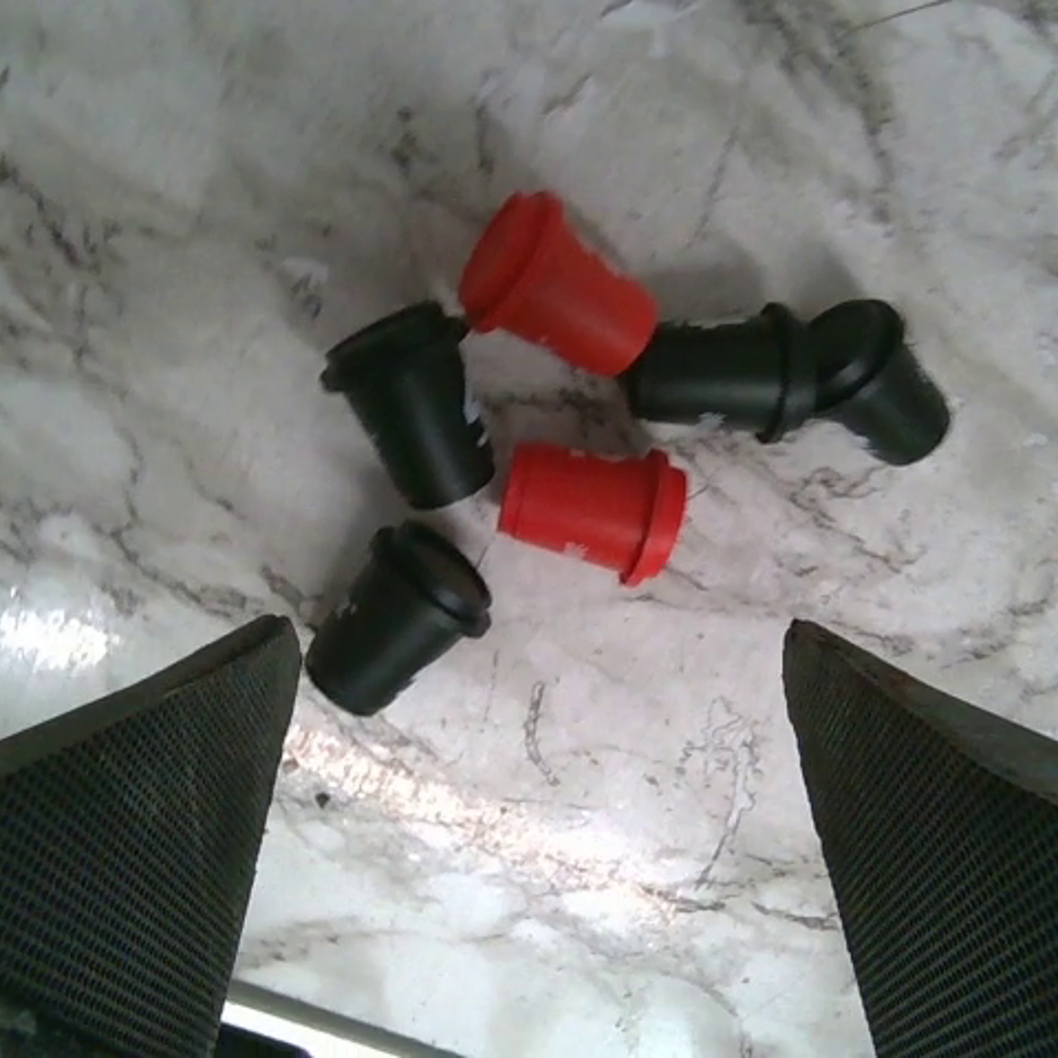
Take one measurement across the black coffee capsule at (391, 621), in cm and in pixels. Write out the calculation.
True size ≈ 4.7 cm
Edges: (322, 691), (460, 553)
Size in pixels = √((460 - 322)² + (691 - 553)²) = 195 px
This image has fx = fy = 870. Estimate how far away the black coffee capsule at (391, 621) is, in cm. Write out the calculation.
Distance = focal length × true size / size in pixels = 870 × 4.7 / 195 = 21.0 cm
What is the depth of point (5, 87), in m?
0.190
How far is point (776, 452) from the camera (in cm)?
25.0
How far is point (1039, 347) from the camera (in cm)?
26.5
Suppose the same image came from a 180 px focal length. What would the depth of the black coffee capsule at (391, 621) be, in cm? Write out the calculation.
Distance = focal length × true size / size in pixels = 180 × 4.7 / 195 = 4.3 cm
